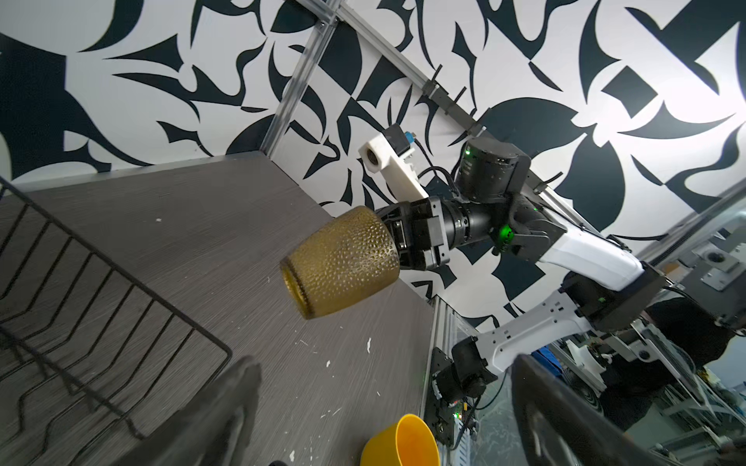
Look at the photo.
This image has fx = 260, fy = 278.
The horizontal offset in the image from the tool tip to the dish rack at pixel (102, 352) is 331 mm left.
The fingertips would come level with the dish rack at pixel (102, 352) after a forward move of 150 mm.
